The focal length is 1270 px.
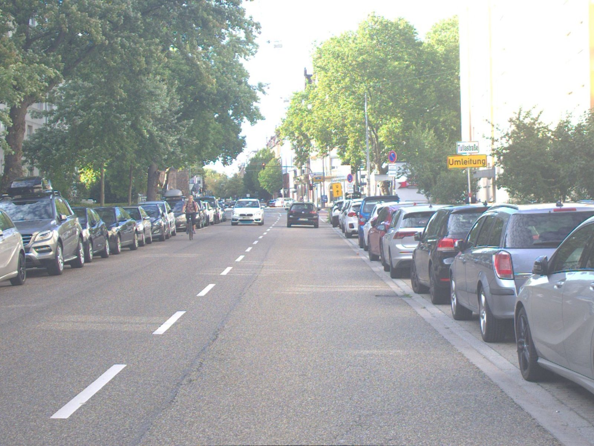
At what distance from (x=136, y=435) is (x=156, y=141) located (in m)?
57.8

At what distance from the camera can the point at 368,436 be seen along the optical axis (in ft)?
27.3

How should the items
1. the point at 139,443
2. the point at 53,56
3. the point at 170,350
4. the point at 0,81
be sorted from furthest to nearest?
the point at 53,56
the point at 0,81
the point at 170,350
the point at 139,443

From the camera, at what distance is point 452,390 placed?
10315mm

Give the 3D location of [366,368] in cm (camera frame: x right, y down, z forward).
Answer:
(65, 135, 1191)

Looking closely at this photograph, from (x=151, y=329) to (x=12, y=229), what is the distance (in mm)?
7959

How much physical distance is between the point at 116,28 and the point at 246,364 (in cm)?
3541

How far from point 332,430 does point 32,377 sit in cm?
346

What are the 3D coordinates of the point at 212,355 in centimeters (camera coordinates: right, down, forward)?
(-84, 131, 1267)

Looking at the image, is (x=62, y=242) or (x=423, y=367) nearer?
(x=423, y=367)

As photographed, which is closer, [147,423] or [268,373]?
[147,423]

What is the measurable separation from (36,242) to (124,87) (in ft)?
84.8

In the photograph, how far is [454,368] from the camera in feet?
39.0

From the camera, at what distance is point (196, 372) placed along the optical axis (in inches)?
444

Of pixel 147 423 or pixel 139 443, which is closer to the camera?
pixel 139 443

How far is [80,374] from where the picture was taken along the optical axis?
11.2 metres

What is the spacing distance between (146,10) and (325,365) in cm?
3709

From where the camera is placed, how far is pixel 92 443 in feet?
26.4

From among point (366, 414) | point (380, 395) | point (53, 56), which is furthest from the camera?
point (53, 56)

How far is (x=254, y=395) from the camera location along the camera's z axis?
10.1 m

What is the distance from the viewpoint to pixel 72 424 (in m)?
8.65

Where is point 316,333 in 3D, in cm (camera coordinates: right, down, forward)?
(24, 130, 1516)

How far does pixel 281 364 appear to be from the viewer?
474 inches
